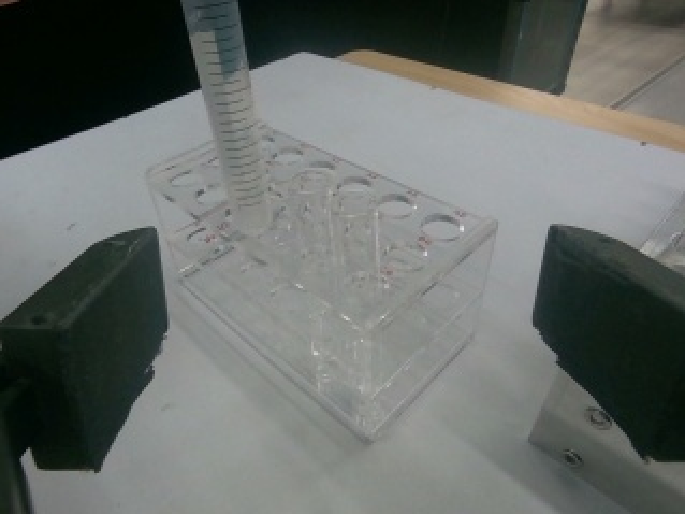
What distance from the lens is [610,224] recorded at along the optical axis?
0.30 metres

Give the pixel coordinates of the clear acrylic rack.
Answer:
(346, 289)

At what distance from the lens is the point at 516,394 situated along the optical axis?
215 millimetres

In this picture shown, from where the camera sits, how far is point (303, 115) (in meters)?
0.45

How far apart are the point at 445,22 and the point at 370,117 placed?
106.5cm

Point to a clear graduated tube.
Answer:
(228, 117)

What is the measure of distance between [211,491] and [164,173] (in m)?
0.15

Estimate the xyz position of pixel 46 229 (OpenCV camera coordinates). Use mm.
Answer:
(-213, -20, 322)

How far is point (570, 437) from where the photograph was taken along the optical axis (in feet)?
0.59

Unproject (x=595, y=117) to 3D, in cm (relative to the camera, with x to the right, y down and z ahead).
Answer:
(24.7, -13.7, 46.7)

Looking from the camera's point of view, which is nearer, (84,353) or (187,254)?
(84,353)

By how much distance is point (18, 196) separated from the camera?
14.02 inches

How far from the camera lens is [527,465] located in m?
0.19

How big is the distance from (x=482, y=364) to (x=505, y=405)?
0.02 meters

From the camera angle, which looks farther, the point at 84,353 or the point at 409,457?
the point at 409,457

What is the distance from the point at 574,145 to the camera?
0.39 m

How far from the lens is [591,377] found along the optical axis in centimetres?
8.6

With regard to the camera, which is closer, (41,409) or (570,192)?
(41,409)

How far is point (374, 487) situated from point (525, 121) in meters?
0.35
